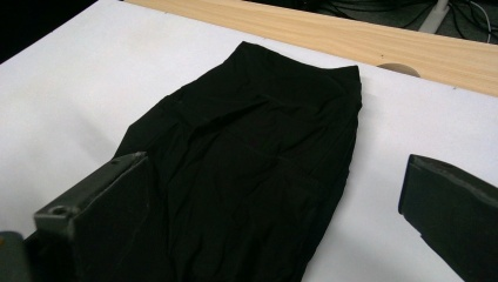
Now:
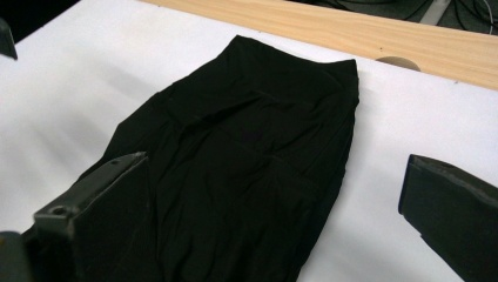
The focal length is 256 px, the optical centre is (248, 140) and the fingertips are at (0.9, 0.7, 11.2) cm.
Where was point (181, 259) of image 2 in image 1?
[192, 255]
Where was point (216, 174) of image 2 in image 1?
[225, 174]
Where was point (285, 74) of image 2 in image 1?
[291, 79]
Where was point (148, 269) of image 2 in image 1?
[160, 265]
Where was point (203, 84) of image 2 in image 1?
[211, 87]
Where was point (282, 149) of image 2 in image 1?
[288, 151]
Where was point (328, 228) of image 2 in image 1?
[332, 228]
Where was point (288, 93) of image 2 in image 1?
[293, 97]
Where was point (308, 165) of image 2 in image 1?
[314, 166]
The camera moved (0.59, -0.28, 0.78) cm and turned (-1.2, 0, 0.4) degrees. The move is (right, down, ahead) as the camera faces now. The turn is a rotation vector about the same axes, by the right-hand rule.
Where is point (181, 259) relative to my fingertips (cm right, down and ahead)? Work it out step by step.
In image 1: (192, 255)
Lens distortion: small, but the parallax is too slight for a reliable depth
Estimated depth ≈ 16.4 cm
Right of the camera = (x - centre x) · depth / focal length = (181 - 248) · 16.4 / 256 = -4.3 cm
Down from the camera = (y - centre y) · depth / focal length = (259 - 140) · 16.4 / 256 = 7.6 cm
From the fingertips = (right, down, depth) - fingertips = (-4.3, 7.6, 16.4) - (0.9, 0.7, 11.2) = (-5.2, 6.9, 5.2) cm
Between the fingers? no
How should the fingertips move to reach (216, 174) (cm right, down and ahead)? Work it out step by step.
In image 1: (225, 174)
Lens distortion: small
With the camera's turn undone = (225, 174) rotated by (1.2, 0, -0.4) degrees = (225, 169)
Parallax in x = 225 - 216 = 9 px, too small to triangulate
Estimated depth ≈ 18.9 cm
Right of the camera = (x - centre x) · depth / focal length = (216 - 248) · 18.9 / 256 = -2.4 cm
Down from the camera = (y - centre y) · depth / focal length = (174 - 140) · 18.9 / 256 = 2.5 cm
From the fingertips = (right, down, depth) - fingertips = (-2.4, 2.5, 18.9) - (0.9, 0.7, 11.2) = (-3.3, 1.8, 7.7) cm
Between the fingers? no
